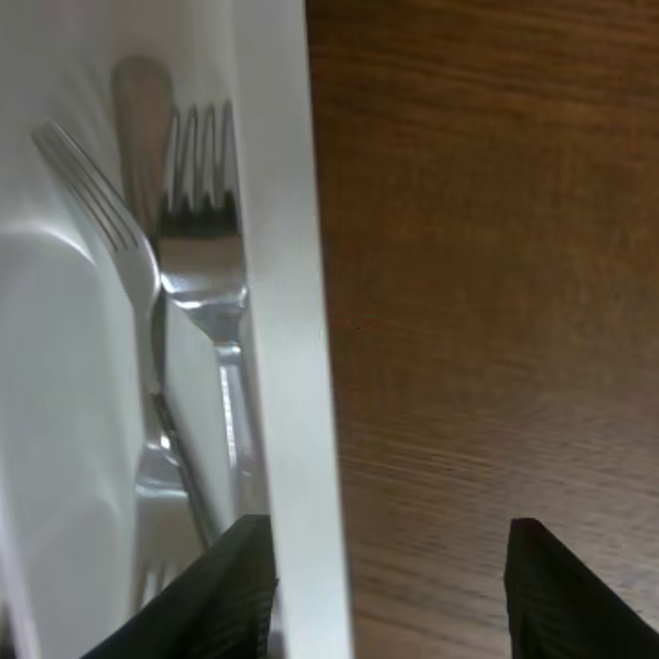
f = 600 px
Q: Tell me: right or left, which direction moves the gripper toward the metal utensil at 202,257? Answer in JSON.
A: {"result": "left"}
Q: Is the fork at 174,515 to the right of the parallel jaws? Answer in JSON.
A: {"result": false}
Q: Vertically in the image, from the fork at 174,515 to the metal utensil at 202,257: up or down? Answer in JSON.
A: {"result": "up"}
